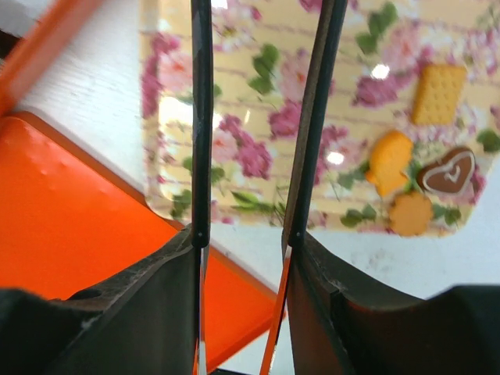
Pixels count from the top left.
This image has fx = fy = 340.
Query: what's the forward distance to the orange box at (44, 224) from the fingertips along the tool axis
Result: 9.4 centimeters.
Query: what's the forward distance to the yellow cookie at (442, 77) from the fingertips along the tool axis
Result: 14.5 centimeters.
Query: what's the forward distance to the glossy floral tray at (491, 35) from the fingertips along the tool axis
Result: 16.7 centimeters.
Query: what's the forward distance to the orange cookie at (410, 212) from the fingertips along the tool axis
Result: 9.8 centimeters.
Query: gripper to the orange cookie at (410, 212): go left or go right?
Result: Right.
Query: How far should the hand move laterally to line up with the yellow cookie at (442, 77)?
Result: Right: 14.9 centimeters.
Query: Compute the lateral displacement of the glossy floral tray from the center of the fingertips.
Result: Right: 18.4 centimeters.
